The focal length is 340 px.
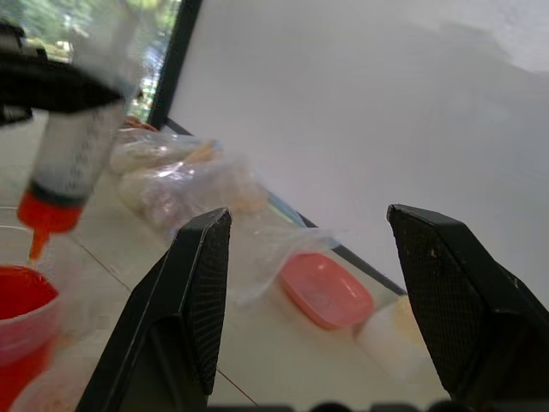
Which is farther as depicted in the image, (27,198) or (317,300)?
(317,300)

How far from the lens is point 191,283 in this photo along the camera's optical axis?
0.208 ft

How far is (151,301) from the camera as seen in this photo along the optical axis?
0.200 ft

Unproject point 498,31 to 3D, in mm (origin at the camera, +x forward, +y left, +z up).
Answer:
(542, -366, 280)

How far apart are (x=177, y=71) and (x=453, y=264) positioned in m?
0.945

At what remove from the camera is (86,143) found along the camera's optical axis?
222mm

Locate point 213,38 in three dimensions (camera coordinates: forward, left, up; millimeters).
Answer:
(816, 140, 404)

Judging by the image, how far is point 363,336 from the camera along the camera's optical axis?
443 millimetres

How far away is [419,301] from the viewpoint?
0.082 metres

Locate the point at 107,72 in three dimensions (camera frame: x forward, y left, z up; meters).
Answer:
(0.203, 0.099, 0.080)

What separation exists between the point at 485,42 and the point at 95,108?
2.006 feet

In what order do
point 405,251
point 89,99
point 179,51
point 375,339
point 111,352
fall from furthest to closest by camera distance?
point 179,51 → point 375,339 → point 89,99 → point 405,251 → point 111,352

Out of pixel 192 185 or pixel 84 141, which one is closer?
pixel 84 141

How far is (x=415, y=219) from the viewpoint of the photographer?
83 millimetres

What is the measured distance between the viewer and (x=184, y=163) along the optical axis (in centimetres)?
54.7

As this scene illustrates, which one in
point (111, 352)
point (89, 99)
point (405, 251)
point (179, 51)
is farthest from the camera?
point (179, 51)

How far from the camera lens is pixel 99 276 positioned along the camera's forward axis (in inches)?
14.46

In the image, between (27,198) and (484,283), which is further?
(27,198)

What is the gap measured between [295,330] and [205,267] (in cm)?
39.0

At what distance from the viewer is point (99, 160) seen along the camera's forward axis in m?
0.238

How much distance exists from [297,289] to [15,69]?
0.396 meters

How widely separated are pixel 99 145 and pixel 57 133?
0.99 inches
